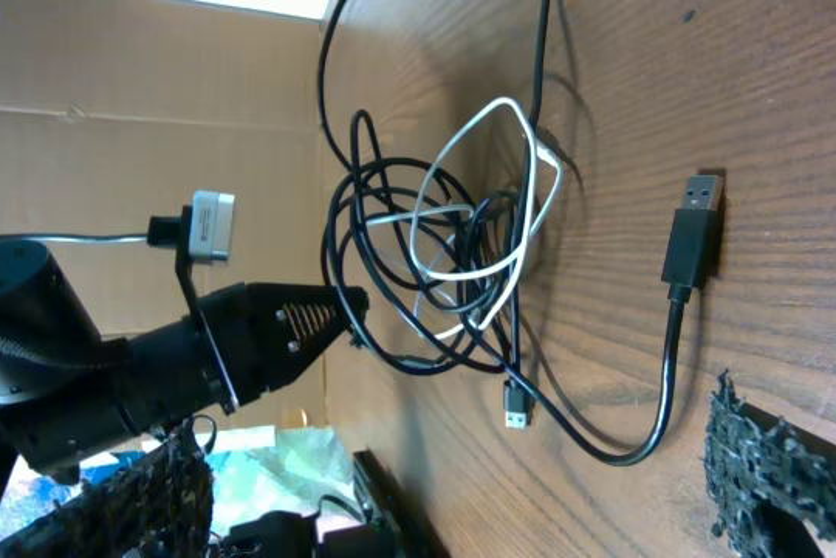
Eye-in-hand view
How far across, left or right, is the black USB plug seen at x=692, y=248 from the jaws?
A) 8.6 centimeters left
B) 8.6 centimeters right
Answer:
B
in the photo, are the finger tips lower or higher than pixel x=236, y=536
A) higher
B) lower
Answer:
A
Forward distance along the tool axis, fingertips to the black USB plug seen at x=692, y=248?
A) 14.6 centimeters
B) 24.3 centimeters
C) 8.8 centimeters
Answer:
C
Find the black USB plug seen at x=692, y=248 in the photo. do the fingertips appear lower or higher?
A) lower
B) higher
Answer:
A
